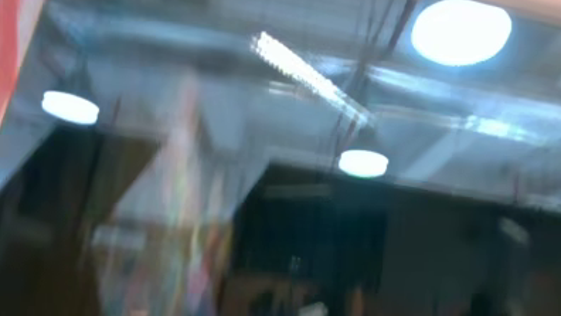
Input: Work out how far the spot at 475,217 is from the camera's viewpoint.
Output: 0.957 meters
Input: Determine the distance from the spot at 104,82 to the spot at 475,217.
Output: 0.812 meters
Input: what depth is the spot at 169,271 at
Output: 0.868 meters
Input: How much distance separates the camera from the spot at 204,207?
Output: 0.911 meters
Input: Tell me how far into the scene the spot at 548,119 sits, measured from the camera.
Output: 1.017 meters
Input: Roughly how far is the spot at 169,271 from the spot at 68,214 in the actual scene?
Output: 0.207 meters
